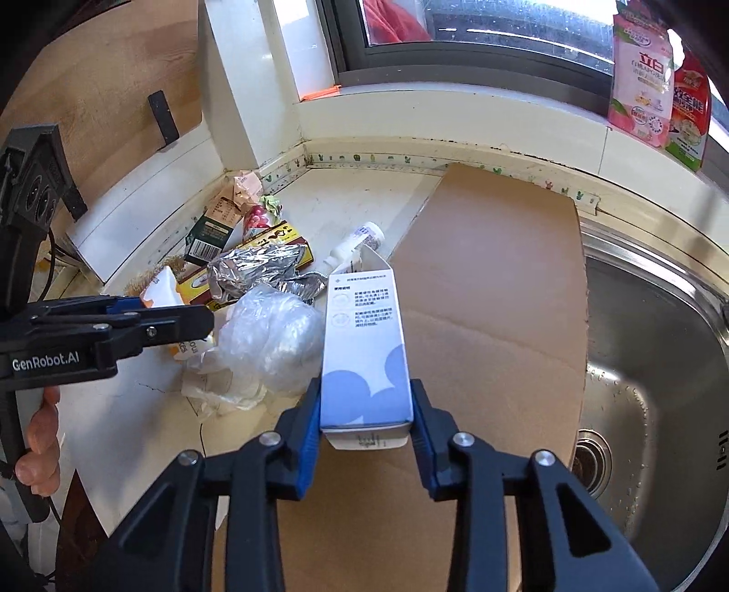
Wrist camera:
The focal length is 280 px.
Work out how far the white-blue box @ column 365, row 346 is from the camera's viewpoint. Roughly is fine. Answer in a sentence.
Relative to the camera, the white-blue box @ column 365, row 346 sits at a depth of 11 cm.

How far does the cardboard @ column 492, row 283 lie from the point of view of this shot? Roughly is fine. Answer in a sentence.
The cardboard @ column 492, row 283 appears at a camera distance of 19 cm.

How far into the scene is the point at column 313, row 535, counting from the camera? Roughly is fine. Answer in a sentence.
From the lens, the point at column 313, row 535 is about 11 cm away.

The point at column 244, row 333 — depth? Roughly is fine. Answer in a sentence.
The distance from the camera to the point at column 244, row 333 is 14 cm.

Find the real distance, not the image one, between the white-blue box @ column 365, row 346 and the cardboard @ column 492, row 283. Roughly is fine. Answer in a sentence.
The direct distance between the white-blue box @ column 365, row 346 and the cardboard @ column 492, row 283 works out to 12 cm.

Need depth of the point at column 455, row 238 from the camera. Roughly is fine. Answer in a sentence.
The photo places the point at column 455, row 238 at a depth of 22 cm.

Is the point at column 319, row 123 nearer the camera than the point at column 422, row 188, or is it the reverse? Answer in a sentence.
Between the point at column 319, row 123 and the point at column 422, row 188, the one more in the foreground is the point at column 422, row 188.

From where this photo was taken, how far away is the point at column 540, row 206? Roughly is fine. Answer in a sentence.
Judging by eye, the point at column 540, row 206 is 24 cm from the camera.

